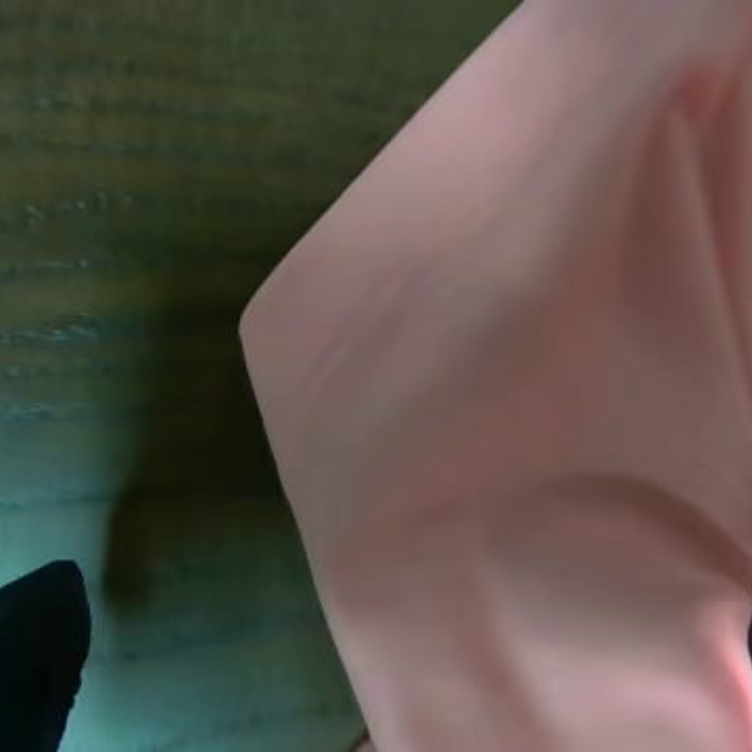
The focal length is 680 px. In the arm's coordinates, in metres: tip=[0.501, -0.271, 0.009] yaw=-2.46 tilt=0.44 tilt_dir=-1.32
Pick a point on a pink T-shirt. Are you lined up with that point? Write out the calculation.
Pink T-shirt: pixel (667, 335)
Spot straight below the gripper: (396, 579)
Offset right in the image: about 0.046 m
Offset up in the image: about 0.041 m
Image right, in the arm's axes = (cos(yaw), sin(yaw)) = (cos(-2.46), sin(-2.46)) = (-0.777, -0.630)
Image up, in the arm's axes = (-sin(yaw), cos(yaw)) = (0.630, -0.777)
Move = offset right * image right + offset up * image up = 0.046 * (-0.777, -0.630) + 0.041 * (0.630, -0.777) = (-0.010, -0.061) m
Goal = tip + move = (0.501, -0.271) + (-0.010, -0.061) = (0.491, -0.332) m
Distance to move = sqrt((-0.010)^2 + (-0.061)^2) = 0.062 m
Lined up (within 0.02 m)? 0.062 >= 0.02, so no
